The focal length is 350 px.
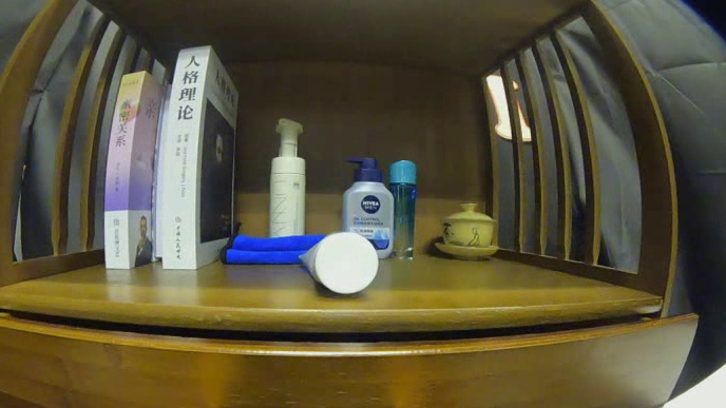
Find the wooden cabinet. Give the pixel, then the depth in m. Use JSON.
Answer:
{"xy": [319, 313], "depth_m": 0.160}

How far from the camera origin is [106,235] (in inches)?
10.42

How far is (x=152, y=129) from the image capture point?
12.60 inches

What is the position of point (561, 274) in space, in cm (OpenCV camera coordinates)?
(21.3, 7.0, 31.6)

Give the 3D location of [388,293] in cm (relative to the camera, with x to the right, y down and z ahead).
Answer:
(1.7, 6.3, 20.9)

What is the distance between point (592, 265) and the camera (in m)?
0.298

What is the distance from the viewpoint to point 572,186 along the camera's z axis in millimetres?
361

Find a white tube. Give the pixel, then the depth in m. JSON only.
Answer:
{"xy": [342, 263], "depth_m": 0.190}

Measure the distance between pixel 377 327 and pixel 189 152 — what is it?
249mm

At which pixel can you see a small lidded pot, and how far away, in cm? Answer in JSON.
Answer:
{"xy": [470, 228], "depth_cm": 42.6}

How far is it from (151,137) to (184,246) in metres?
0.148

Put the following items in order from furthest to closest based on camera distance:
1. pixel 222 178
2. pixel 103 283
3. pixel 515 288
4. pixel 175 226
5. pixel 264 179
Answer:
pixel 264 179, pixel 222 178, pixel 175 226, pixel 515 288, pixel 103 283

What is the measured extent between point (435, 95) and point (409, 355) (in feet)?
1.715

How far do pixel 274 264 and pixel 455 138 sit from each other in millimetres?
380

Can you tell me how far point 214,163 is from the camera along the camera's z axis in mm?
353

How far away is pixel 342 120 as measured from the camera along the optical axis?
528 millimetres

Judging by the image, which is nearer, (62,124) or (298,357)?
(298,357)

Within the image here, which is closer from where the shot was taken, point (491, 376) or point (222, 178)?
point (491, 376)

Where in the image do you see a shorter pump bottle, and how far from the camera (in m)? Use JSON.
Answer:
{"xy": [368, 205], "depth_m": 0.405}

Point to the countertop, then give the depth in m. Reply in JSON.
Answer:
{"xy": [224, 297], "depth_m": 0.175}

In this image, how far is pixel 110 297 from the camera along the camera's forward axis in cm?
15.3

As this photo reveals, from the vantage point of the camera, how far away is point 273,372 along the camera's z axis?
12.0 cm

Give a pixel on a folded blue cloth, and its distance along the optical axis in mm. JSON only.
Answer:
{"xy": [273, 244], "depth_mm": 335}
